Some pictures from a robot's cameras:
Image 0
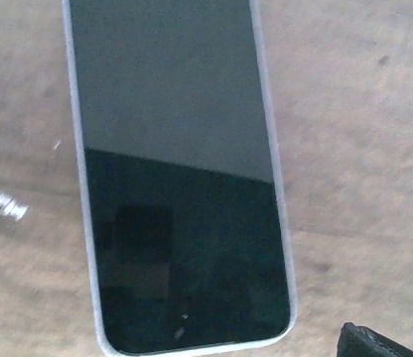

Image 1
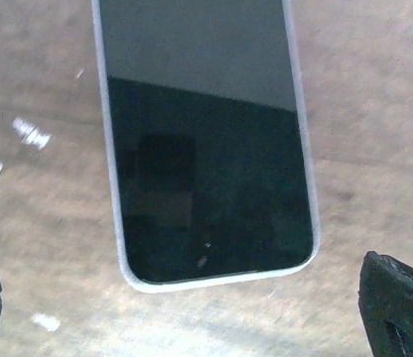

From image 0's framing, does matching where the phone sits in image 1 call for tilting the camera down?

yes

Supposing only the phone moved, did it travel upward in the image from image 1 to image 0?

no

